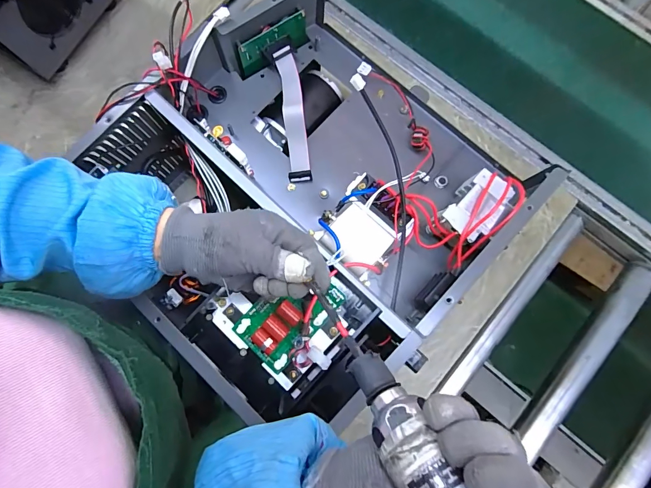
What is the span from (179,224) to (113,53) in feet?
1.867

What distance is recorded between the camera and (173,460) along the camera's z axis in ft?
0.908

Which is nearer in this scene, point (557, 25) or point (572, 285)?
point (557, 25)

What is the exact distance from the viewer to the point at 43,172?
0.282m

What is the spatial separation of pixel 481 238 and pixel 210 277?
295 mm

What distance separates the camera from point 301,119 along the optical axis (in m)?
0.454

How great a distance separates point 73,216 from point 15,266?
6.5 centimetres

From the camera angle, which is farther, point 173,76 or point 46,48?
point 46,48

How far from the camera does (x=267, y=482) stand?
0.213 m

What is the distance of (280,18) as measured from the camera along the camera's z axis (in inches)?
17.87

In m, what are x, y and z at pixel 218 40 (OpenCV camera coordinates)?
(-0.133, -0.249, 0.424)

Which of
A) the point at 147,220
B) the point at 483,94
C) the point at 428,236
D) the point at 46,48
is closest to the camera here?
the point at 147,220

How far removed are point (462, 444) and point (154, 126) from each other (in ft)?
1.536

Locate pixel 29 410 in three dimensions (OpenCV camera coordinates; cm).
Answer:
(-16.4, 9.2, 18.9)

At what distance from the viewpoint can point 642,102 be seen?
2.357 feet

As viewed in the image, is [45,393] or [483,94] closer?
[45,393]

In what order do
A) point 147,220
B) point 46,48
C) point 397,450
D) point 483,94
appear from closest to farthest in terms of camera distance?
point 397,450 → point 147,220 → point 46,48 → point 483,94

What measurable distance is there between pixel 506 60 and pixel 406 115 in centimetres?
32.6

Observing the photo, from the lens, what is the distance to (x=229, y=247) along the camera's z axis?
290 mm

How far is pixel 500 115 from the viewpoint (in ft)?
2.283

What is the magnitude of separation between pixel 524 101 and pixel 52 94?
2.850ft

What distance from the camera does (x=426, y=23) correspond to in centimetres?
72.8

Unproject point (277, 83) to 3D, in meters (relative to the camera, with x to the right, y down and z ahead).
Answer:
(-0.070, -0.227, 0.501)
